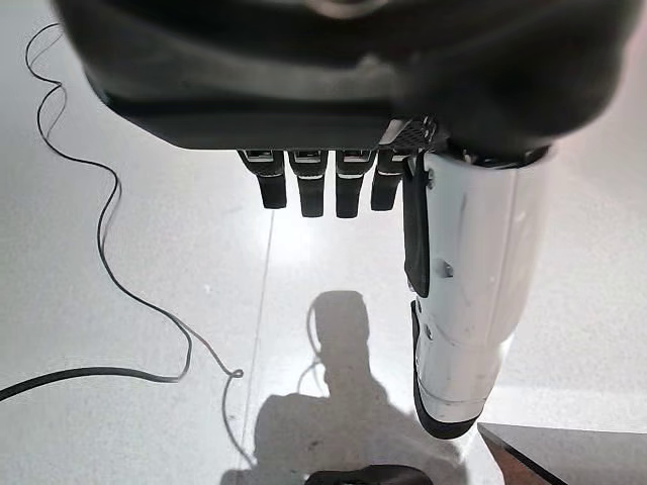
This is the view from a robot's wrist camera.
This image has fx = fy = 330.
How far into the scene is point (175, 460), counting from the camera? About 43.8cm
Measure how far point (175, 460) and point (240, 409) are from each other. About 10.0cm
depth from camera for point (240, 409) About 46.4cm
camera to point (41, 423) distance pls About 45.7cm
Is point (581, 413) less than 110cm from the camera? Yes
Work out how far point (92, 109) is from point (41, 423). About 62.7cm
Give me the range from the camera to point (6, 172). About 65.1cm
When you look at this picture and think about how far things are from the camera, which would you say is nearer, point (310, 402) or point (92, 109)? Point (310, 402)
